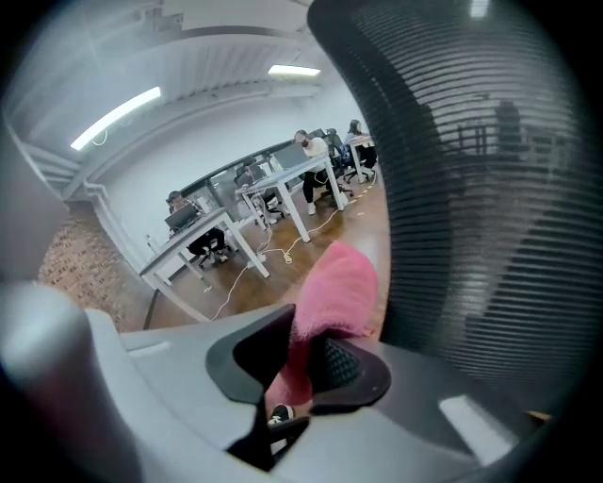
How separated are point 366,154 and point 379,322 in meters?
2.720

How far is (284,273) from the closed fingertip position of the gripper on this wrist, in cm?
127.0

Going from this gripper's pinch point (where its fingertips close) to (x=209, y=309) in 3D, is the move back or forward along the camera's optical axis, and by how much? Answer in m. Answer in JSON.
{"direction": "forward", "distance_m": 1.155}

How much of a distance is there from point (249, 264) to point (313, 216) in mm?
1117

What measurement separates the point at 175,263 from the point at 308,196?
9.769ft

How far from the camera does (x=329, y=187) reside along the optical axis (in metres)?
2.084

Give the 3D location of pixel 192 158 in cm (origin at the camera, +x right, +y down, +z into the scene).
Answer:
(-225.0, -165.5, 227.7)

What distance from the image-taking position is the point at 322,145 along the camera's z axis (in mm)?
1743

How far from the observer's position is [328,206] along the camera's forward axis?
2.170 m

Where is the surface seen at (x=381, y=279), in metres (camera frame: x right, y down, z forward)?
(0.546, 0.285, 0.892)

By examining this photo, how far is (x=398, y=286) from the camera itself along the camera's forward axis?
0.086m

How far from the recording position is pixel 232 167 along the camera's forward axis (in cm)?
292.9

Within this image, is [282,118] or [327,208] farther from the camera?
[282,118]

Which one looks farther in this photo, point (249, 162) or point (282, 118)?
point (282, 118)

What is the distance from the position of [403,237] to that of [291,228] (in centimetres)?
199.9

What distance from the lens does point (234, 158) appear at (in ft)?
9.292

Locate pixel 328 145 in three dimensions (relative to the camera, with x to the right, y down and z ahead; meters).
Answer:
(0.438, -1.546, 2.117)

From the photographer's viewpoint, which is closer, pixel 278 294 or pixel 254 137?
pixel 278 294

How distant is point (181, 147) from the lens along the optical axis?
81.36 inches

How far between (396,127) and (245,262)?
6.309 ft

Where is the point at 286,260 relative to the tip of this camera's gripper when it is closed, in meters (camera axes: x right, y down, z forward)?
(-0.152, 0.182, 1.368)

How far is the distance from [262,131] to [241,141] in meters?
0.623

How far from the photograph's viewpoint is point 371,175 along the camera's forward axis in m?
2.496

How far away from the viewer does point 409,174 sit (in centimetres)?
6.6

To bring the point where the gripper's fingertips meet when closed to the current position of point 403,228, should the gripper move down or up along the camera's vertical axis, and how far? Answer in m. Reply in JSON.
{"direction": "up", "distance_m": 0.059}

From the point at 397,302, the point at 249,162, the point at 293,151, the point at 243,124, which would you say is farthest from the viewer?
the point at 243,124

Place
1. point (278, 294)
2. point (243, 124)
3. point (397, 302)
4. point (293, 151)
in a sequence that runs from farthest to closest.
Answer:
point (243, 124) > point (293, 151) > point (278, 294) > point (397, 302)
